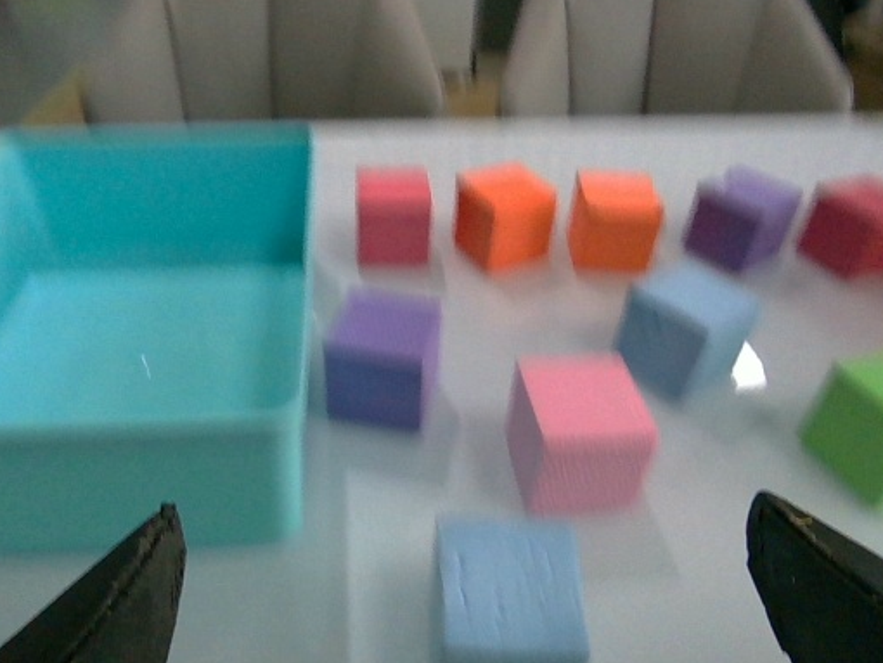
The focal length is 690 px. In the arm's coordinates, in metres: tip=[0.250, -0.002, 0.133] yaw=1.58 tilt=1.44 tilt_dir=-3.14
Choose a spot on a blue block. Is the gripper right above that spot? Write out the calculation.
Blue block: at (511, 646)
Spot straight below the gripper: below the image
Offset right in the image: about 0.049 m
Offset up in the image: about 0.070 m
Image right, in the arm's axes = (cos(yaw), sin(yaw)) = (cos(1.58), sin(1.58)) = (-0.009, 1.000)
Image up, in the arm's axes = (-sin(yaw), cos(yaw)) = (-1.000, -0.009)
Move = offset right * image right + offset up * image up = 0.049 * (-0.009, 1.000) + 0.070 * (-1.000, -0.009) = (-0.070, 0.048) m
New position = tip + move = (0.250, -0.002) + (-0.070, 0.048) = (0.180, 0.046) m
Distance to move = sqrt((-0.070)^2 + 0.048^2) = 0.085 m
Lined up (within 0.02 m)? 0.085 >= 0.02, so no
